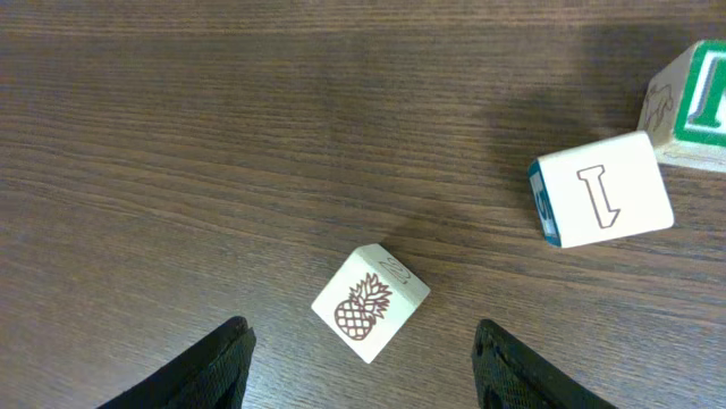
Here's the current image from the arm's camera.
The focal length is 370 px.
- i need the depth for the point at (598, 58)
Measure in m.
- 0.141 m
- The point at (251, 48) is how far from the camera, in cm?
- 19.2 cm
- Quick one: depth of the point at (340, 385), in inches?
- 6.5 in
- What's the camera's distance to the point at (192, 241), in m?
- 0.196 m
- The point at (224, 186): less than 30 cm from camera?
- yep
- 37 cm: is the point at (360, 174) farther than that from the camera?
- nope
